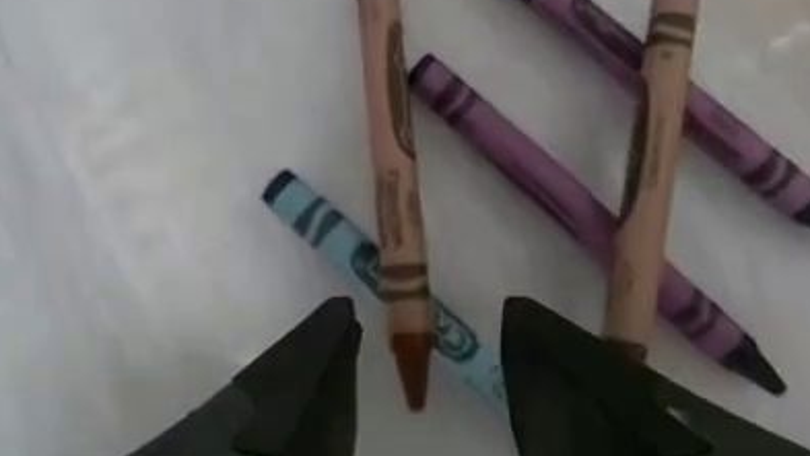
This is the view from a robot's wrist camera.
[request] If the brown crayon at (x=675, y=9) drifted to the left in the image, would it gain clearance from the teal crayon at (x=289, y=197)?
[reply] No.
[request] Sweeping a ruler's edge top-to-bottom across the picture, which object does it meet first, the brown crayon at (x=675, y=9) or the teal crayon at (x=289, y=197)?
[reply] The brown crayon.
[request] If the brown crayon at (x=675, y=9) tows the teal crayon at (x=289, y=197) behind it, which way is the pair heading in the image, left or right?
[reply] Right.
